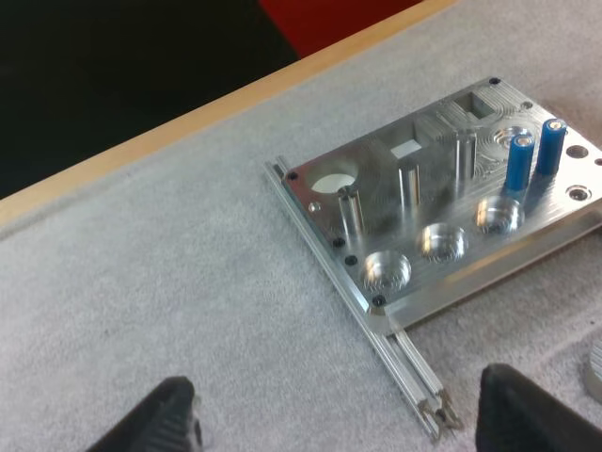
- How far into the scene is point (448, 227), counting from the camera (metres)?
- About 0.466m.
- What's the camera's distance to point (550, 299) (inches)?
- About 18.6in.
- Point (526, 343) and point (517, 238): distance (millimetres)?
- About 82mm.
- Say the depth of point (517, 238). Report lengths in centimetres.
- About 44.7cm.
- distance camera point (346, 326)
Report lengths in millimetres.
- About 490mm.
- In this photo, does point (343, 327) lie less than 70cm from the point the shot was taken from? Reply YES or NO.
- YES.
